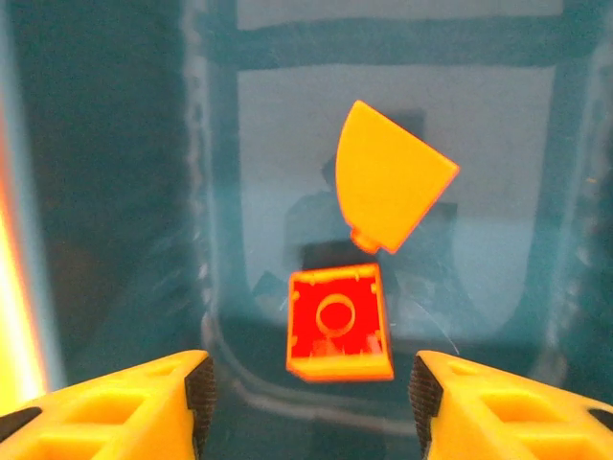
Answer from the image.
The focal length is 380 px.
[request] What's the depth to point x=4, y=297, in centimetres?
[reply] 9.0 cm
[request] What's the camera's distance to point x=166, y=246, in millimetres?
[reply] 132 mm
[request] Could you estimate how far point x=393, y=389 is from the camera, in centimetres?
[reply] 14.7 cm
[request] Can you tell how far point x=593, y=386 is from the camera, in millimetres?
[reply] 119 mm
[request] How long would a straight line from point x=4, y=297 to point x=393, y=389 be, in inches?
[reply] 5.1 in
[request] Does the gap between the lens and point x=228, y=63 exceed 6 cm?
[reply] yes
